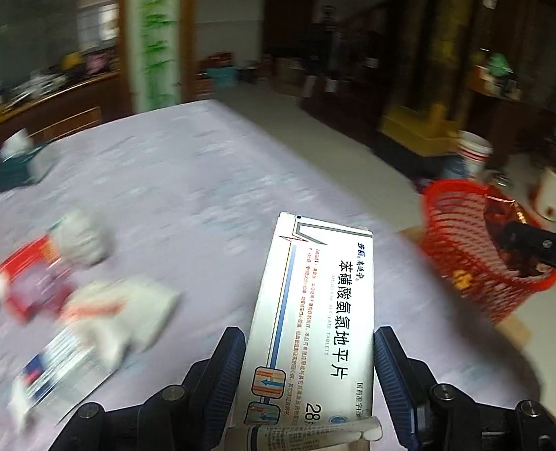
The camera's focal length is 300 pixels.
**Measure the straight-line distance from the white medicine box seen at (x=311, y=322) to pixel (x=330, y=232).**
roughly 51 mm

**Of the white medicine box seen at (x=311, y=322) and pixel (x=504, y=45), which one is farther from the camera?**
pixel (x=504, y=45)

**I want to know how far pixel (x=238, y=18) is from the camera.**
roughly 3802 mm

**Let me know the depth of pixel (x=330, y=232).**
roughly 152 mm

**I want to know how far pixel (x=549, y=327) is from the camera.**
roughly 988 mm

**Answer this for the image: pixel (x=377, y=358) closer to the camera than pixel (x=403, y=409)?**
no

